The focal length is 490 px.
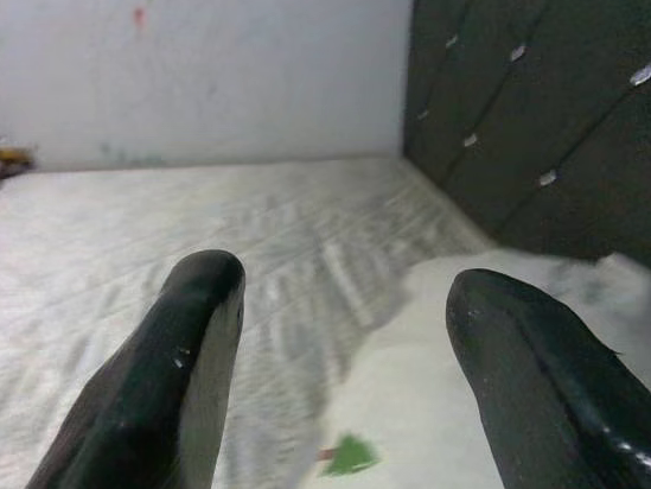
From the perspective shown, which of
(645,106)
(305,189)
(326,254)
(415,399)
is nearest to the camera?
(415,399)

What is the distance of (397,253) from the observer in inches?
36.97

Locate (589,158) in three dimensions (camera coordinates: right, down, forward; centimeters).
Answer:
(37.2, -12.1, 68.8)

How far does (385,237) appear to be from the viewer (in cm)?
99.4

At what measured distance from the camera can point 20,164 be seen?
130.7cm

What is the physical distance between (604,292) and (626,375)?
533mm

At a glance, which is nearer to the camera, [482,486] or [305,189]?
[482,486]

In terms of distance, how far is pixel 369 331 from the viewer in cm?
72.9

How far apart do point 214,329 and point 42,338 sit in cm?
74.8

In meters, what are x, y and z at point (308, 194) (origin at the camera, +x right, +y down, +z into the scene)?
(-0.042, -0.123, 1.198)

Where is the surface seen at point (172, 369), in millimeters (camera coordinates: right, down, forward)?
(-20, 17, 64)

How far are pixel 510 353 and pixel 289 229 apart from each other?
0.95m

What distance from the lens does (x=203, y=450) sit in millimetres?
74

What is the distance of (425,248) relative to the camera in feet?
3.13

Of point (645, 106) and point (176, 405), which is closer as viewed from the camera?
point (176, 405)

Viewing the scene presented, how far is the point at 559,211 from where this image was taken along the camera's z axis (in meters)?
0.76

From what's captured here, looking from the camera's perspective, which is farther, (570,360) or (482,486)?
(482,486)

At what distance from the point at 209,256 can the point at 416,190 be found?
1.15m

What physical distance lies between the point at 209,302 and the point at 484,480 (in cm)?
30.7

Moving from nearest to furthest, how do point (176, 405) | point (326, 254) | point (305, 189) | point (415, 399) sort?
point (176, 405)
point (415, 399)
point (326, 254)
point (305, 189)

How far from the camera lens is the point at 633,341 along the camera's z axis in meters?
0.46

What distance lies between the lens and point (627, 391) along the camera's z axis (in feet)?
0.21

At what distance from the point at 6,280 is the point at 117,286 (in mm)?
205
